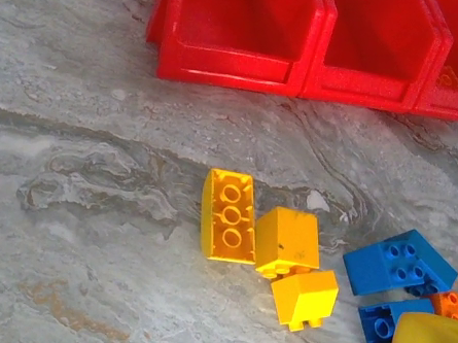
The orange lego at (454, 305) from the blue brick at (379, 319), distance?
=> 73 mm
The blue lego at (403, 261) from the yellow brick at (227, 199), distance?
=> 135 mm
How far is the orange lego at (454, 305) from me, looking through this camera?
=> 309 mm
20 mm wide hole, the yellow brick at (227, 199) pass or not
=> no
